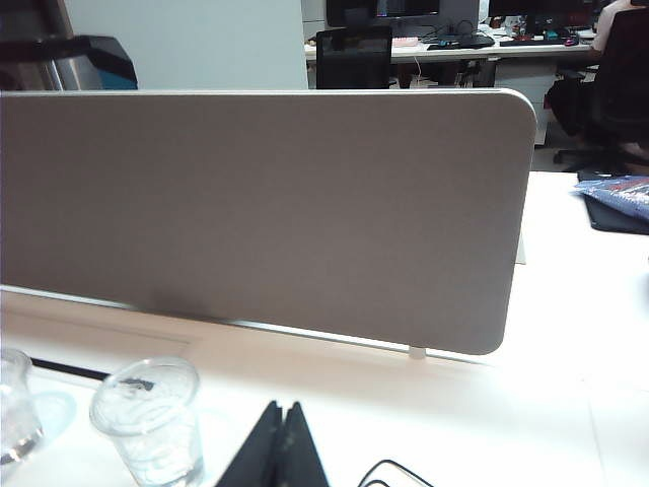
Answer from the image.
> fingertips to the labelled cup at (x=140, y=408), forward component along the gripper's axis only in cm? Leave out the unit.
21.0
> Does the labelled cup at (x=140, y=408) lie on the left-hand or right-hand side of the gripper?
left
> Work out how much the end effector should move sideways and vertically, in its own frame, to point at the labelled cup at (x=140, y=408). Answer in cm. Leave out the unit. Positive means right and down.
[-16.5, 26.1]
